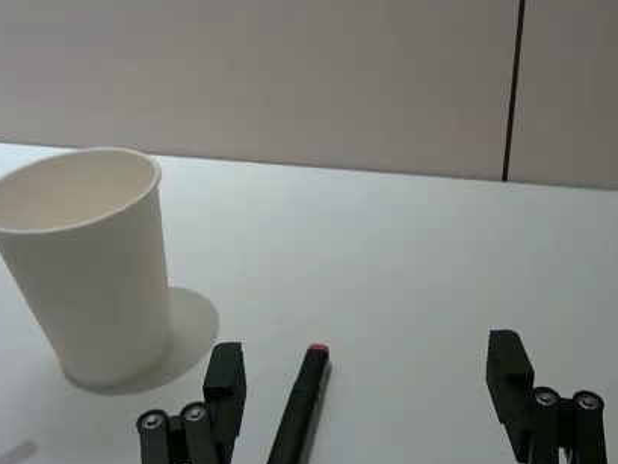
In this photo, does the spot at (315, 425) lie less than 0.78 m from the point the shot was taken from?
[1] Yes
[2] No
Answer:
1
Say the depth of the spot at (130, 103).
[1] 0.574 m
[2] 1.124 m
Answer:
1
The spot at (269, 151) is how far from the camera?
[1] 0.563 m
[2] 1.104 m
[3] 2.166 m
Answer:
1
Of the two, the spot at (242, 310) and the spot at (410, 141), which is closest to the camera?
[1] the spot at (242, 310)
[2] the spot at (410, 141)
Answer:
1
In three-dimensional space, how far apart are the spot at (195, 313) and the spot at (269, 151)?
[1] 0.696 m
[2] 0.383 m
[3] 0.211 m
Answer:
3
